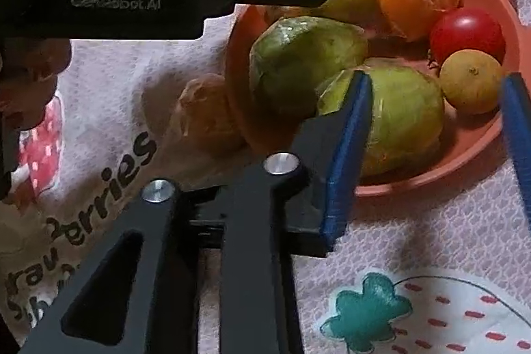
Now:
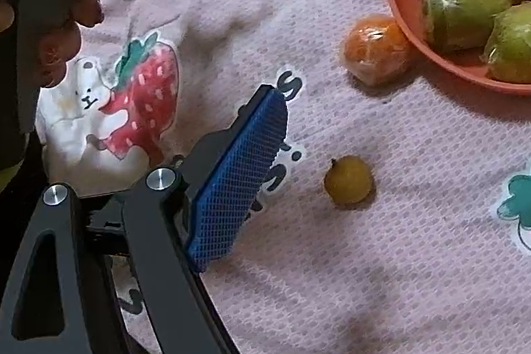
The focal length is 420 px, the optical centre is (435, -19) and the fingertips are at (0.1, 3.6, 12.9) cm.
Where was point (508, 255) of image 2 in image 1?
out of view
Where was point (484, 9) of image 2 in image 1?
[312, 72]
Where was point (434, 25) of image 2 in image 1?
[255, 93]
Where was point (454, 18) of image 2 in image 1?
[272, 85]
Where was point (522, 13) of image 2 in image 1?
[349, 83]
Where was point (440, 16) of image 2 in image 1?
[258, 82]
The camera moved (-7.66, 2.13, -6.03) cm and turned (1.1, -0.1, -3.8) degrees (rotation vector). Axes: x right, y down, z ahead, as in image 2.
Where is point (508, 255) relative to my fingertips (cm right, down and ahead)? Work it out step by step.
Match in image 1: out of view, so can't triangulate
Depth: about 14.9 cm
Right of the camera: about 3.1 cm
Down from the camera: about 11.7 cm
From the fingertips = (right, down, depth) - fingertips = (3.1, 11.7, 14.9) - (0.1, 3.6, 12.9) = (3.0, 8.1, 2.0) cm
Between the fingers? no
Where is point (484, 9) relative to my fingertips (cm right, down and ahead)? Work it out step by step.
Match in image 1: (312, 72)
Lens distortion: small
With the camera's turn undone = (312, 72) rotated by (-1.1, 0.1, 3.8) degrees = (306, 72)
Shift in x = 306 - 484 = -178 px
Pixels from centre = 306 - 435 = -129 px
Depth = (focal length * move right - pixels from centre * move ahead) / shift = (420 * (-7.66) - (-129) * (-6.03)) / (-178) = (-3217.2 - 777.87) / (-178) = -3995.07 / (-178) = 22.4 cm
Right of the camera = (x - centre x) * depth / focal length = (484 - 435) * 22.4 / 420 = 2.6 cm
Down from the camera = (y - centre y) * depth / focal length = (9 - (-19)) * 22.4 / 420 = 1.5 cm
From the fingertips = (right, down, depth) - fingertips = (2.6, 1.5, 22.4) - (0.1, 3.6, 12.9) = (2.5, -2.1, 9.5) cm
Between the fingers? no
